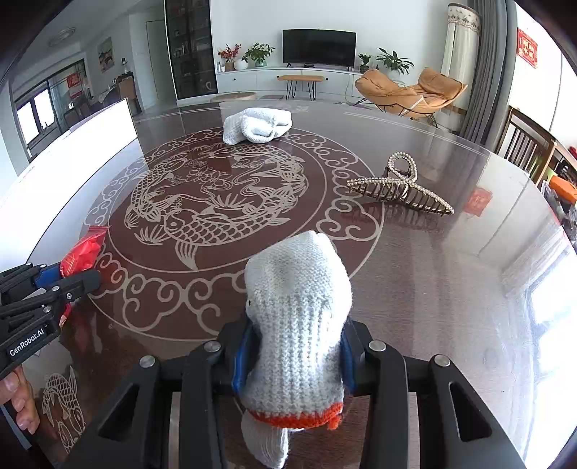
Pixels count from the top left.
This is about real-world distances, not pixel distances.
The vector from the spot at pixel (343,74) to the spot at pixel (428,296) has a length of 2683mm.
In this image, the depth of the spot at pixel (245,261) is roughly 151mm.
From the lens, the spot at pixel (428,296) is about 130mm away.
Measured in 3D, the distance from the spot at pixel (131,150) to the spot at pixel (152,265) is 326mm.
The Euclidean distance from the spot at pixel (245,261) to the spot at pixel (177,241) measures 63mm.
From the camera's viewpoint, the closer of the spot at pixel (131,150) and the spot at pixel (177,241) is the spot at pixel (177,241).
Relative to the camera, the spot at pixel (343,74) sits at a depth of 1878mm.
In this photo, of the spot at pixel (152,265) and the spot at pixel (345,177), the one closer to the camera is the spot at pixel (152,265).
